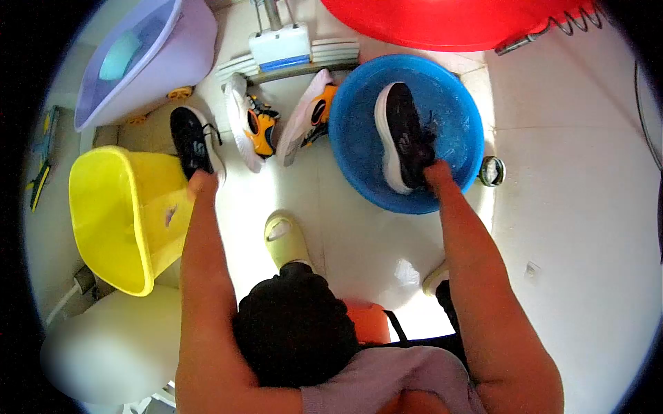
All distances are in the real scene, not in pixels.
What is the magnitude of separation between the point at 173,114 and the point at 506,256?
3.672 ft

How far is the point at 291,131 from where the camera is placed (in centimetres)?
40.9

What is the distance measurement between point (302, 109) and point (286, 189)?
224 mm

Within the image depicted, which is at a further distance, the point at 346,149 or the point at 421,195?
the point at 421,195

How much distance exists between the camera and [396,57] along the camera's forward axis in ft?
1.349

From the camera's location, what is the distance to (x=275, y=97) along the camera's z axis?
1.580 ft

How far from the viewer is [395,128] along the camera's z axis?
0.457m

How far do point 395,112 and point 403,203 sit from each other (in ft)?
0.727

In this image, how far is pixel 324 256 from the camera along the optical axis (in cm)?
62.0

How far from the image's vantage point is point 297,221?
1.885 feet

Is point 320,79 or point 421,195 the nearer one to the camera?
point 320,79

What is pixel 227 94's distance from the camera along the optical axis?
1.203 feet

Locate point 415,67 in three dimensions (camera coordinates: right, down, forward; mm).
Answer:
(168, -379, 427)

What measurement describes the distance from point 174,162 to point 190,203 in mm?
129

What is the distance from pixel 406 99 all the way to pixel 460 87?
0.161 meters

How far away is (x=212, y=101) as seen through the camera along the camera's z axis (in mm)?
451

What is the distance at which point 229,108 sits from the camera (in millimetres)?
382

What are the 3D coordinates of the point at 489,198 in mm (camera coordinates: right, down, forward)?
(483, -62, 621)

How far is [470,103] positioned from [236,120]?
57.8 centimetres

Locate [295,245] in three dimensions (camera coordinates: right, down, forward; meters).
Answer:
(-0.146, 0.078, 0.556)
